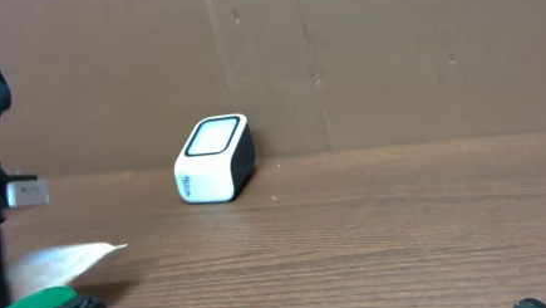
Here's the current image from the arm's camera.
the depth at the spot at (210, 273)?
That's 17.2in.

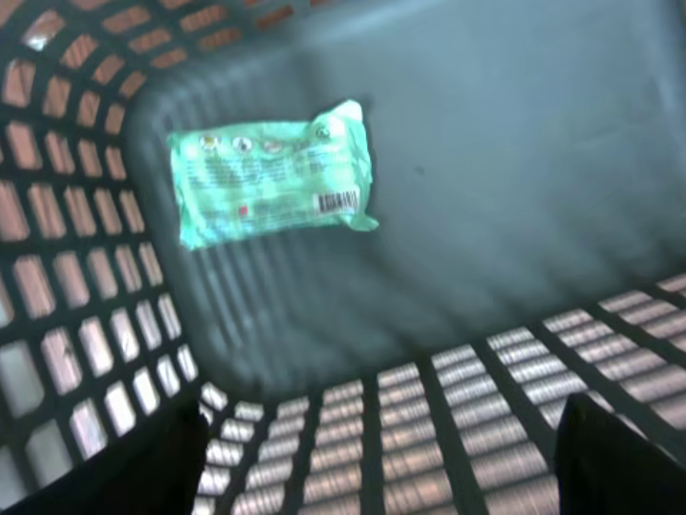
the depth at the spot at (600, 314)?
That's 10.9in.

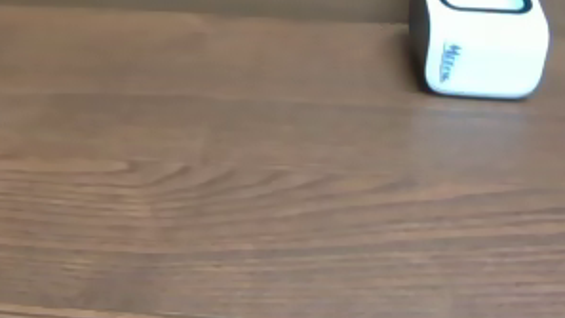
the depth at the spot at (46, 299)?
That's 12.1in.

